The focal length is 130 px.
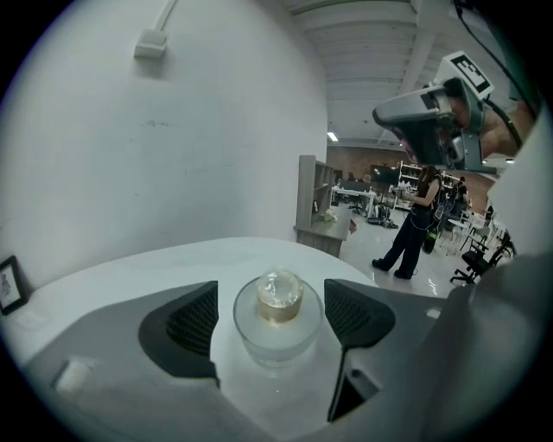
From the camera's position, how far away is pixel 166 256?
23.2cm

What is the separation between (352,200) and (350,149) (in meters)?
2.393

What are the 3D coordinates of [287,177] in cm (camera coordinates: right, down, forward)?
(7.2, -30.5, 90.2)

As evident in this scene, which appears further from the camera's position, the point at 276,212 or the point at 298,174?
the point at 298,174

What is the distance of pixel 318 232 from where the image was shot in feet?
3.508

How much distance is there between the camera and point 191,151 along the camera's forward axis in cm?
34.8

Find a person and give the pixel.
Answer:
(415,224)

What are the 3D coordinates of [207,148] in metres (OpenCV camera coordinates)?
(-0.243, -0.254, 0.392)

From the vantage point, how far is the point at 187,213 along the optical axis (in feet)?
1.273

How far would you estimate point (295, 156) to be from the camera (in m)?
0.943

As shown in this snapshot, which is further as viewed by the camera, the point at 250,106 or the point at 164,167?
the point at 250,106

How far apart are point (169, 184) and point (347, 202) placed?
5726 millimetres

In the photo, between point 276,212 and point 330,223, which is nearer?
point 276,212

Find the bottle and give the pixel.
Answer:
(276,319)

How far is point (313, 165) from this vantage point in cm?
96.5

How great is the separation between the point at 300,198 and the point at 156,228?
1006 mm

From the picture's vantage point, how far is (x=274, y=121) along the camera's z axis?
0.650 metres

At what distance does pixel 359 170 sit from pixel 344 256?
4.795 meters

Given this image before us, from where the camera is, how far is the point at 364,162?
4730mm
